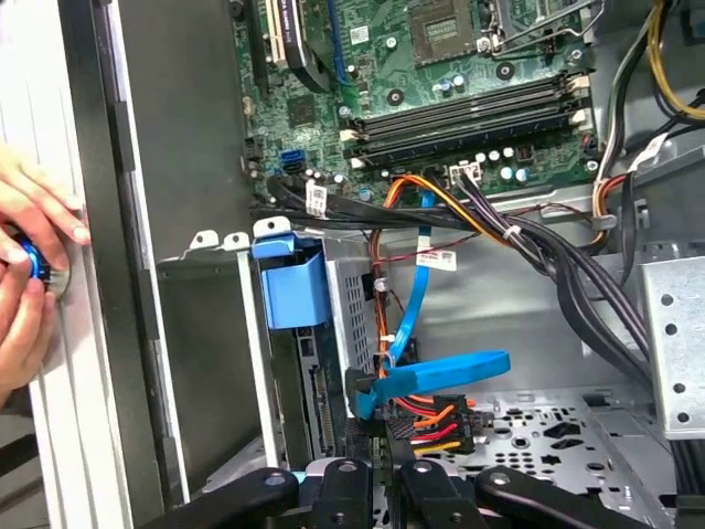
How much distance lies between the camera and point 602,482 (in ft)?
0.658

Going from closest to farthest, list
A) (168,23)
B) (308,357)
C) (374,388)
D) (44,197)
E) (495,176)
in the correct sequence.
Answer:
(374,388)
(308,357)
(168,23)
(495,176)
(44,197)

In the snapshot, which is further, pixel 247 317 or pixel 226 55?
pixel 226 55

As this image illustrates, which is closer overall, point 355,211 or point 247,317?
point 247,317

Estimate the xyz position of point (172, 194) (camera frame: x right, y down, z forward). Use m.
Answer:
(-0.095, -0.037, 0.231)

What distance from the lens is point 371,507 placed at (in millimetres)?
93

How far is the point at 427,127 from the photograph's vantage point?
302 millimetres

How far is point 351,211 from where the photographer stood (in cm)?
25.6

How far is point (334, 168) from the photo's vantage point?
1.080 feet

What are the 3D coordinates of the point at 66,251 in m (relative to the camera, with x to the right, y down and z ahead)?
(-0.278, -0.013, 0.420)

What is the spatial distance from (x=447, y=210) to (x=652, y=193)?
0.104m

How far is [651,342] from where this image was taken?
15.0cm

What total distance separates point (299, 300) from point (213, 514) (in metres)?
0.103

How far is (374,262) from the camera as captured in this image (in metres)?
0.263

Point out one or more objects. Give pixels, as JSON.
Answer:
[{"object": "flat blue cable", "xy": [440, 370]}]

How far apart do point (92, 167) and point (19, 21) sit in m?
0.374

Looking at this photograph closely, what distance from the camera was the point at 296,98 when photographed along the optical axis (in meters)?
0.335

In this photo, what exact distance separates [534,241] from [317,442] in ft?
0.515
